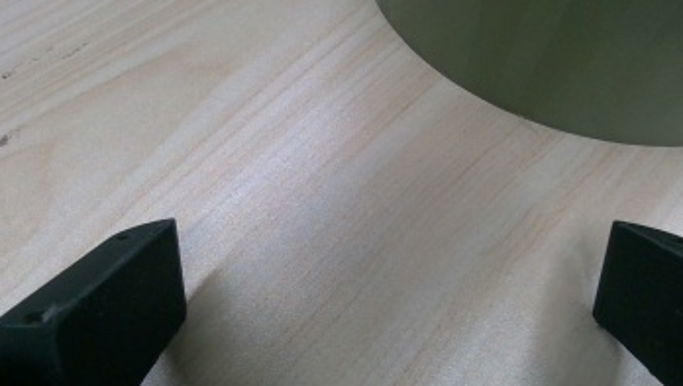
Estimate the camera's range to the surface at [470, 183]. about 0.112 m
What's the depth of the surface at [419, 65] in this frame? about 0.132 m
Compute the depth of the surface at [236, 283] in camera coordinates. about 0.101 m
Give me the depth of the surface at [462, 118]. about 0.122 m
How far off is the surface at [59, 110] from whoever took this picture? about 0.126 m
The surface at [187, 355] vs the surface at [507, 134], which is nearer the lens? the surface at [187, 355]
distance from the surface at [236, 283] to the surface at [59, 110]? about 0.077 m
